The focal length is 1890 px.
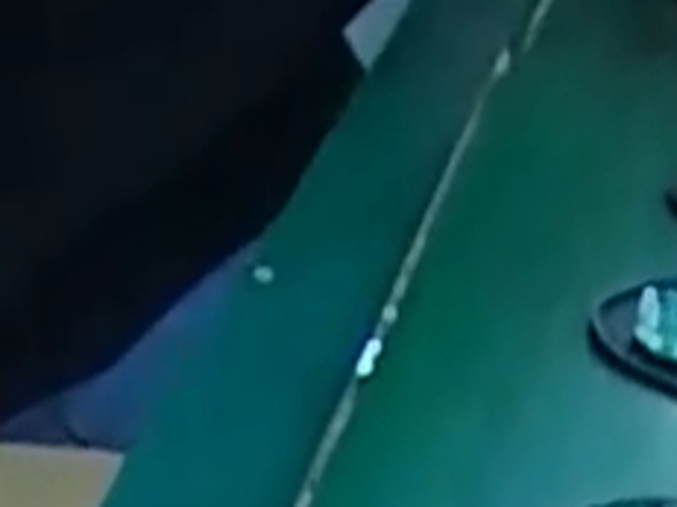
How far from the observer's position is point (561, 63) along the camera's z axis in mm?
768

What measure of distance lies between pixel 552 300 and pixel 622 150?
0.336 feet

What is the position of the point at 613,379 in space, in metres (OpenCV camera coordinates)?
(0.087, 0.040, 0.594)

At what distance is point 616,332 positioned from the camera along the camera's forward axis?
1.986 ft

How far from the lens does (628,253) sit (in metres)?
0.67

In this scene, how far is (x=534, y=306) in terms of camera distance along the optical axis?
2.034ft

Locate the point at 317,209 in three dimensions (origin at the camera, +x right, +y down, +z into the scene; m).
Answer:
(-0.007, -0.015, 0.664)

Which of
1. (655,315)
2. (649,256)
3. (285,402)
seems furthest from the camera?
(649,256)

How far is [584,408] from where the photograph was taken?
57.7 centimetres

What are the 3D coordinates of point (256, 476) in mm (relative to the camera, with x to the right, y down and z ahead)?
(-22, 60, 503)

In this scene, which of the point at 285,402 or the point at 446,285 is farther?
the point at 446,285

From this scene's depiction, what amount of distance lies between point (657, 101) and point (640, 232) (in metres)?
0.09

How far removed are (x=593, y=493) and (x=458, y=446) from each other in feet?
0.14

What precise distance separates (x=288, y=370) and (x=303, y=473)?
4.0 centimetres

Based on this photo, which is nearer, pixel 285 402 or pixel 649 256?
pixel 285 402

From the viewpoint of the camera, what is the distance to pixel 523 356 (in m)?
0.60

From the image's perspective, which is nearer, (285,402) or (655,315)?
(285,402)

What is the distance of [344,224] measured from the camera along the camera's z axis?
0.65m

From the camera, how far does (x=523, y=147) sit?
2.336 ft

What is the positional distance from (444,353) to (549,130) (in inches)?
6.09

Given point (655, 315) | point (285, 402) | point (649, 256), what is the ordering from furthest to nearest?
point (649, 256) > point (655, 315) > point (285, 402)

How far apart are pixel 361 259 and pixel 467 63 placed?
162mm

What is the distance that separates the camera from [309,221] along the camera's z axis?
0.66 m
